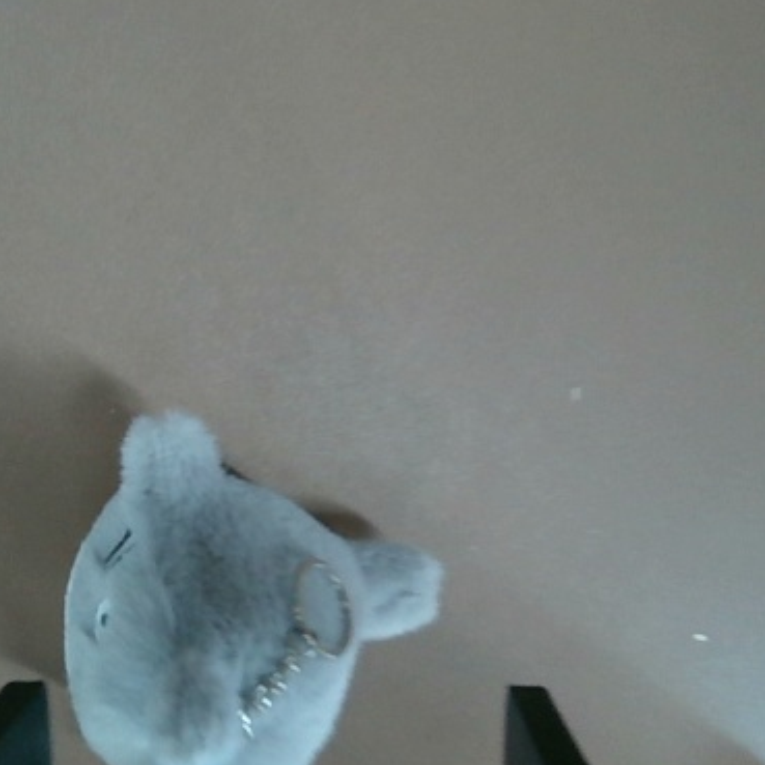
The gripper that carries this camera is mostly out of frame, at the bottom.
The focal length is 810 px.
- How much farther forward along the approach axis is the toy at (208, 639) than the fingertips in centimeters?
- 2.1 cm.
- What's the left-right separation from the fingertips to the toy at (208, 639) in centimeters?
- 1.7 cm left.
